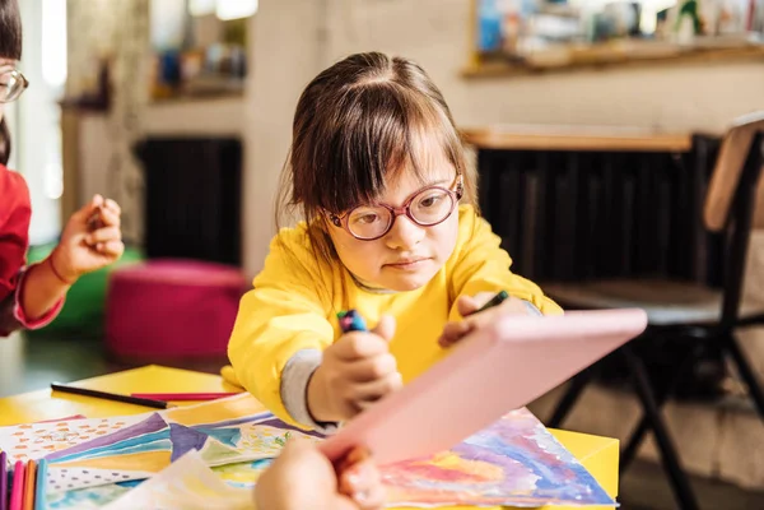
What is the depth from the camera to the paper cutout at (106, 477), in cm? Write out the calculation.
Opposite edges: (45, 481), (149, 477)
Physical span across the view ≈ 7.7 cm
Span in pixels = sqrt((149 - 45)^2 + (481 - 477)^2) = 104 px
Focal length ≈ 870 px
Distance from the camera = focal length * physical span / span in pixels = 870 * 7.7 / 104 = 64.4 cm
